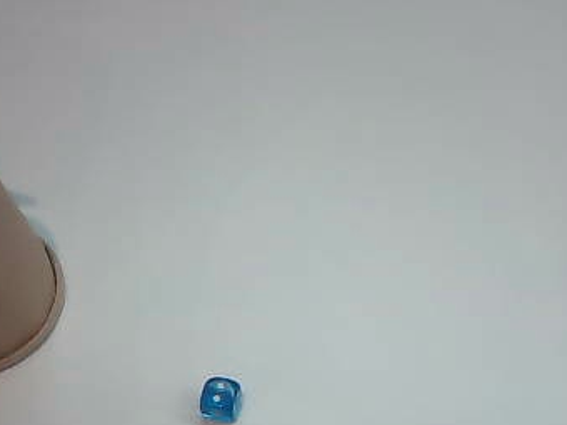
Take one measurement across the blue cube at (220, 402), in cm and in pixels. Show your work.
Real size: about 1.4 cm
Opposite edges: (220, 377), (220, 420)
Size in the image = 420 - 377 = 43 px
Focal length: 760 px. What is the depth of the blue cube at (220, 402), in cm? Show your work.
Distance = focal length * real size / size in the image = 760 * 1.4 / 43 = 24.7 cm
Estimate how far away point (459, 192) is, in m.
0.324
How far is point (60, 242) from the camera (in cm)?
29.7
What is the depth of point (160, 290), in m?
0.288
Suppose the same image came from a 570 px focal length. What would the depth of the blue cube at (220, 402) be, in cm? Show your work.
Distance = focal length * real size / size in the image = 570 * 1.4 / 43 = 18.6 cm
